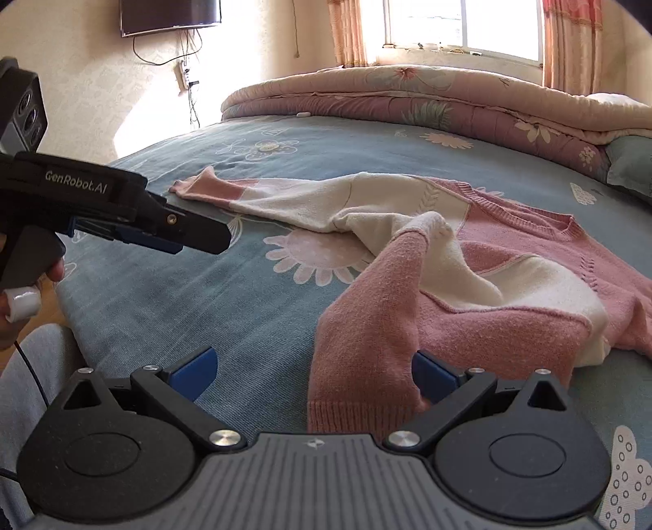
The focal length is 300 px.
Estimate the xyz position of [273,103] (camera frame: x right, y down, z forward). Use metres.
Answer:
(-0.188, -0.784, 1.178)

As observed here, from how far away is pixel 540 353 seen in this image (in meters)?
0.127

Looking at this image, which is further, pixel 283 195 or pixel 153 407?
pixel 283 195

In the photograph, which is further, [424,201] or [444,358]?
[424,201]

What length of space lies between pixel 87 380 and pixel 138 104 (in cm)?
196.2

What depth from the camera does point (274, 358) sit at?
0.231 metres

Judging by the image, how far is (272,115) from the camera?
1.170 meters

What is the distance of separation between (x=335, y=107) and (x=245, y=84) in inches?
54.10

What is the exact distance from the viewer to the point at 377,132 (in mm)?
785

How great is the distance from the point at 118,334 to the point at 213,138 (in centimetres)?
84.7

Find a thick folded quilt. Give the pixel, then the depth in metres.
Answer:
[428, 106], 0.813 metres

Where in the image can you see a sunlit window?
(460, 24)

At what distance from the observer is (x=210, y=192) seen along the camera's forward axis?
470 millimetres

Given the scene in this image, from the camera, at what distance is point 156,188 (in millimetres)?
576

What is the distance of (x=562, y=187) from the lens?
1.558 ft

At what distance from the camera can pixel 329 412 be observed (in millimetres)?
168

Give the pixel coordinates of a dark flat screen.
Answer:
(171, 16)

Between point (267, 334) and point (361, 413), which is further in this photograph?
point (267, 334)

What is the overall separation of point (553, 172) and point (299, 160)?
2.072ft

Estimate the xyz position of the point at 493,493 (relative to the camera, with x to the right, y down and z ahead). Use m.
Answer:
(0.031, 0.037, 0.036)
